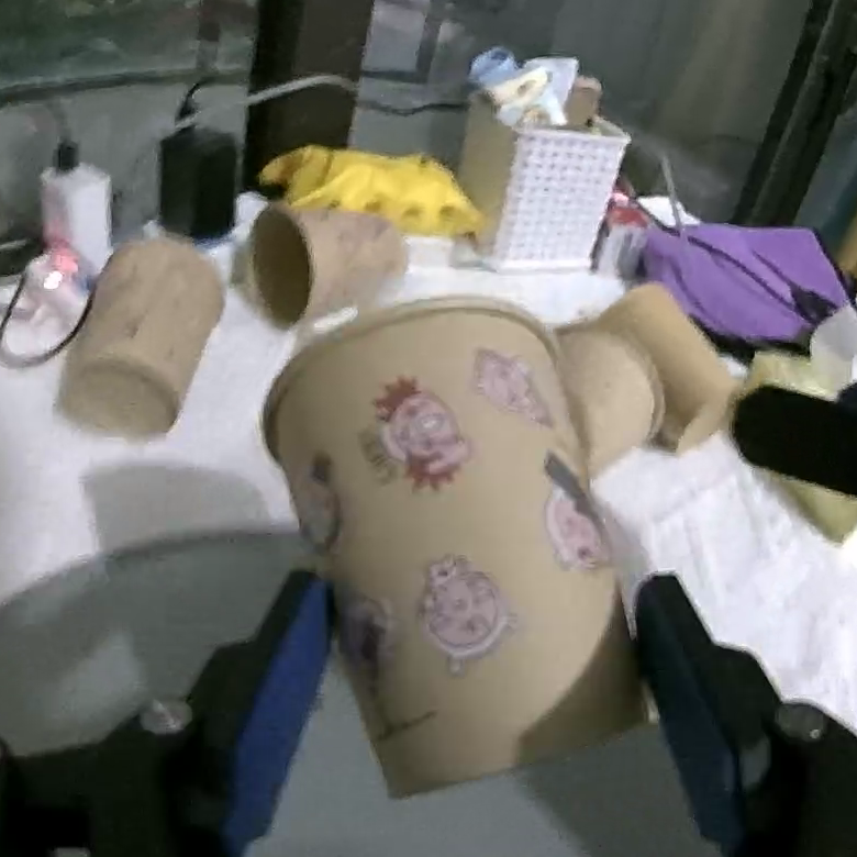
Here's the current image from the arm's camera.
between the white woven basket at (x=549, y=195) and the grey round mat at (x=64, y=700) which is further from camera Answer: The white woven basket lies farther out.
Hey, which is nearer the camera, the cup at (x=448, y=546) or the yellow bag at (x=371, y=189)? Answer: The cup is closest.
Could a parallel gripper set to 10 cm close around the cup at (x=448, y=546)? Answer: Yes
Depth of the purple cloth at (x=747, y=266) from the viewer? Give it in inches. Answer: Looks like 20.7 in.
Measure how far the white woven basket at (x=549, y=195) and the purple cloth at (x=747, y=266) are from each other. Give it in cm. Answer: Estimated: 18.8 cm.
